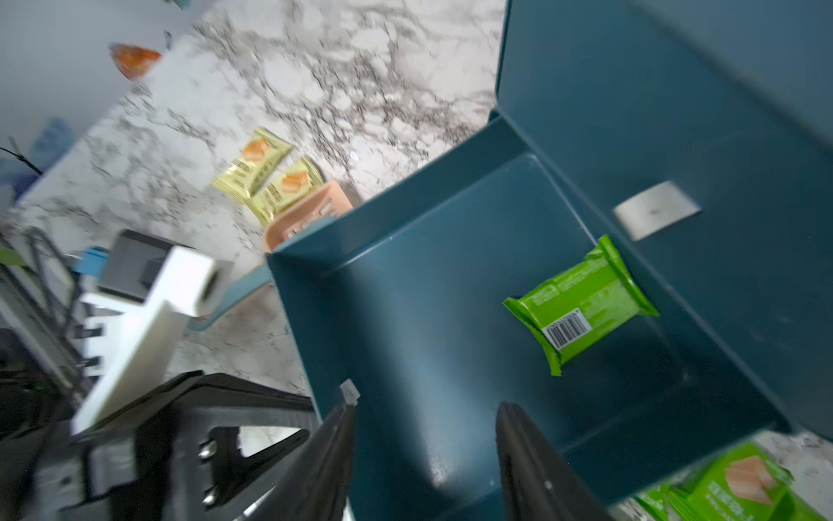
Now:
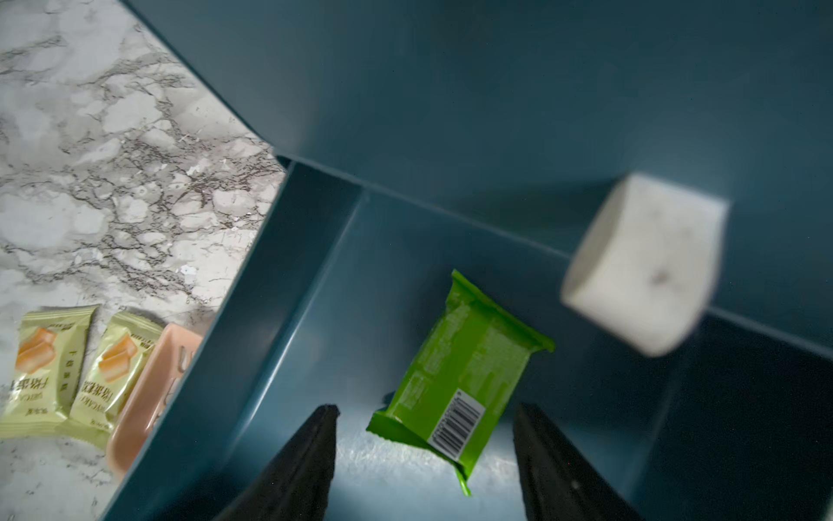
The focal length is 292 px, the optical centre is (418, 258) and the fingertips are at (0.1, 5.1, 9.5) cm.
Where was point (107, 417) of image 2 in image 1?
[273, 210]
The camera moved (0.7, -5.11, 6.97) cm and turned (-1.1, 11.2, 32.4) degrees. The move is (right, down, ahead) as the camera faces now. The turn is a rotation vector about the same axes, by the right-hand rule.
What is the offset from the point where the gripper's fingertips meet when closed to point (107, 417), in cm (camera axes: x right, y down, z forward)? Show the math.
Match in image 1: (273, 210)
Lens distortion: small, but non-square pixels can throw off triangulation
Depth by eye ≈ 20.8 cm
Right of the camera ≈ -22.3 cm
Down from the camera ≈ 10.6 cm
Offset = (right, down, depth) − fingertips = (-22.3, 10.6, 20.8) − (0.1, 5.1, 9.5) = (-22.4, 5.5, 11.3) cm
Between the fingers? no
